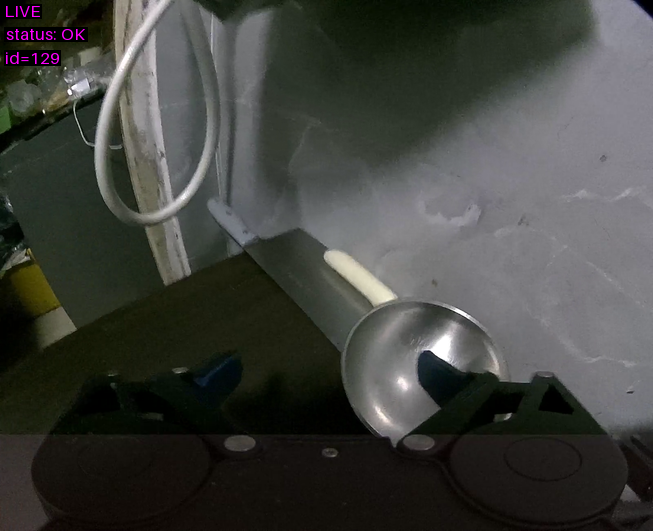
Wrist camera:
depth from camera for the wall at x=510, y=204 Estimated at 17.0 centimeters.
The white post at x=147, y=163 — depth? The camera is 41.7 centimeters from the white post at x=147, y=163.
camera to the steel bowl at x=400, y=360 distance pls About 21.1 centimeters.
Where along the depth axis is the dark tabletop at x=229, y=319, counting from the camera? 26.1 centimeters.
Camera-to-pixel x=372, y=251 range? Close to 29.3 centimeters.
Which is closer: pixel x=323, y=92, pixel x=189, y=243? Pixel x=323, y=92.
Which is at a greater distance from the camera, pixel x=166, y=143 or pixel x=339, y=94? Pixel x=166, y=143 is farther.
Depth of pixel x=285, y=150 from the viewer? 32.8 centimeters.
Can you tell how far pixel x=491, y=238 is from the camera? It's roughly 19.2 centimeters from the lens.
